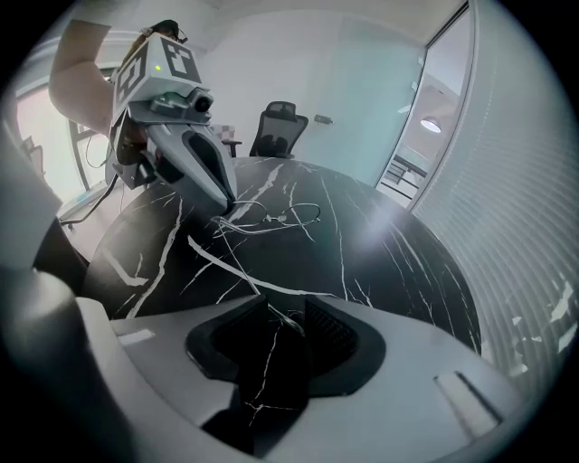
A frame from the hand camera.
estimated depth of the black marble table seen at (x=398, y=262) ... 19.5cm
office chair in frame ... yes
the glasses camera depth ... not in the image
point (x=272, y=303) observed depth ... 11.6cm
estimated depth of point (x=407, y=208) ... 65.7cm
